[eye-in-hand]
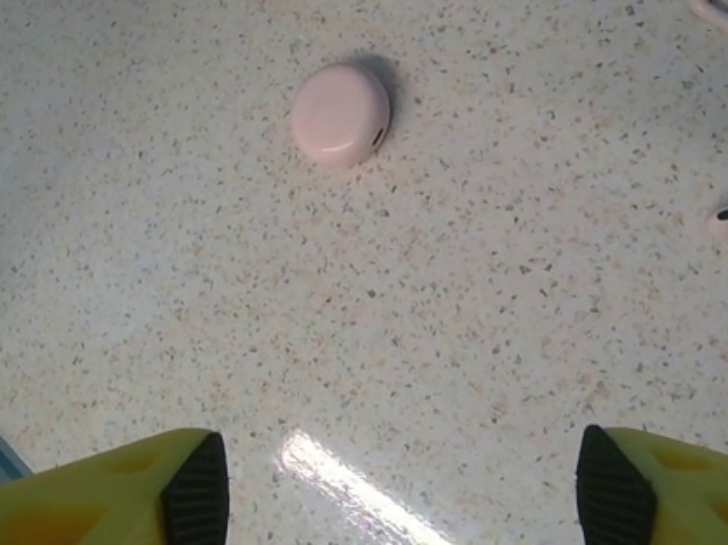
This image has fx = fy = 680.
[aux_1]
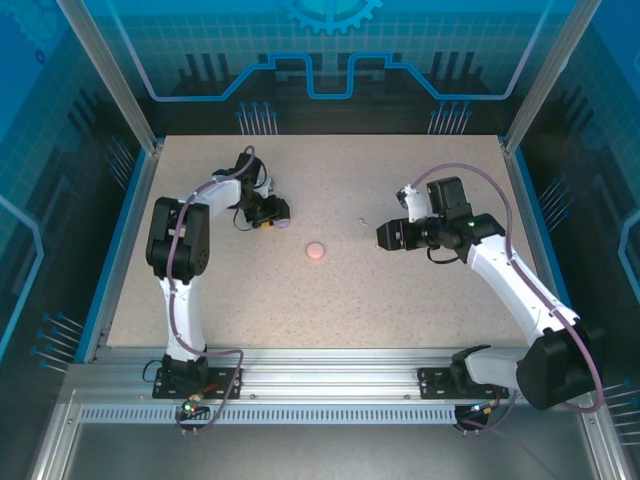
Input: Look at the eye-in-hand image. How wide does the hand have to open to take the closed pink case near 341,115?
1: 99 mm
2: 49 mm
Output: 2
